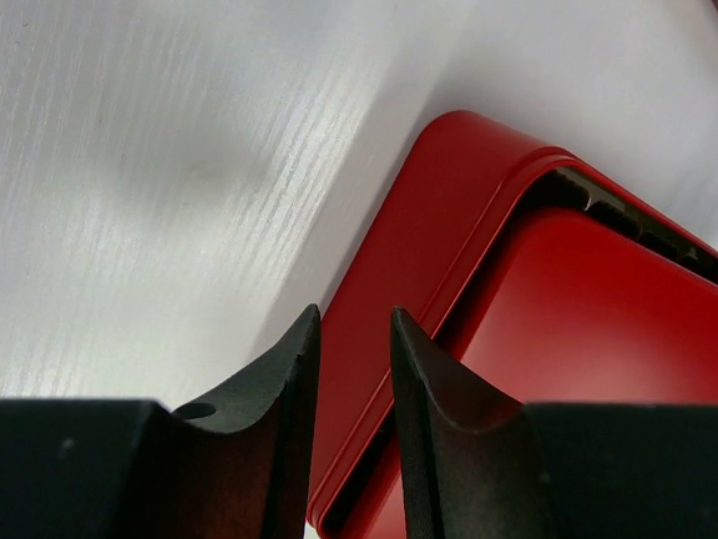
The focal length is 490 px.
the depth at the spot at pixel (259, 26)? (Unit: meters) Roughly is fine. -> 0.15 meters
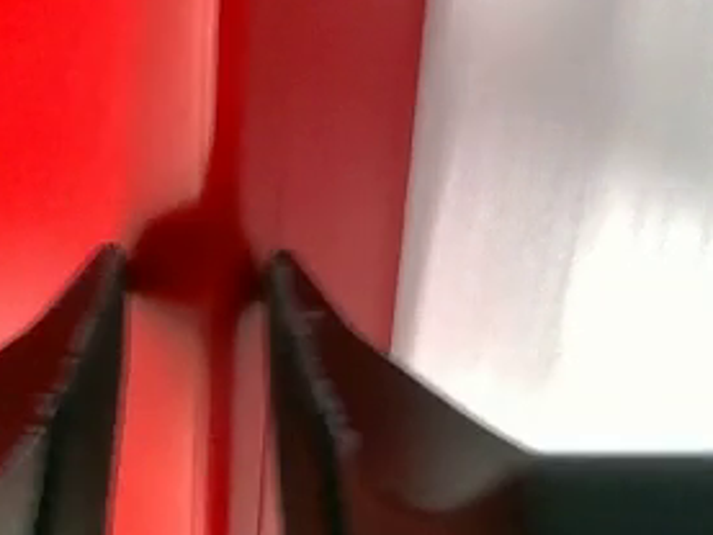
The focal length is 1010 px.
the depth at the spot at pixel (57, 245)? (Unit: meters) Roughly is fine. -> 0.16 meters
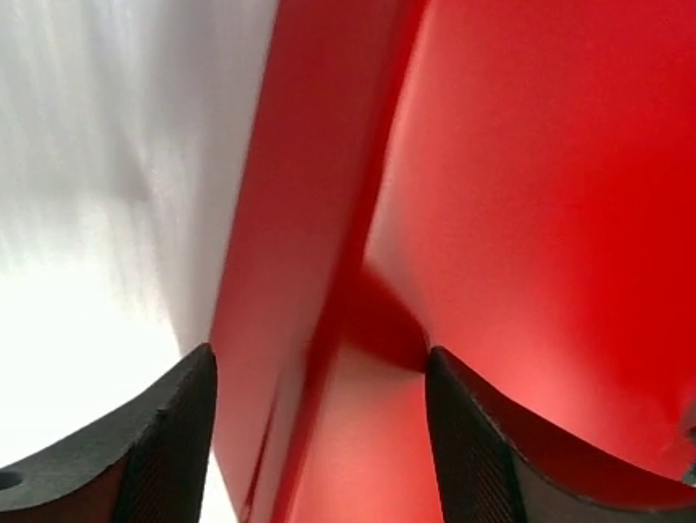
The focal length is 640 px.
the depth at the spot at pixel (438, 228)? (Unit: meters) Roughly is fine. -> 0.13 meters
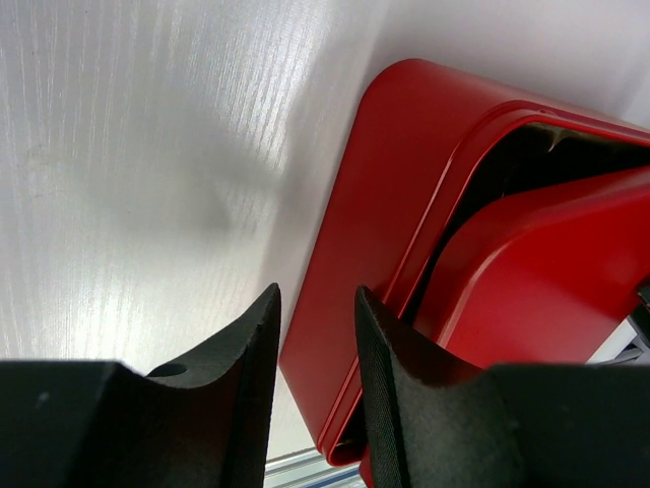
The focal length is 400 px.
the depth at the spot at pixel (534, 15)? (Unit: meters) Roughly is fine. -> 0.16 meters
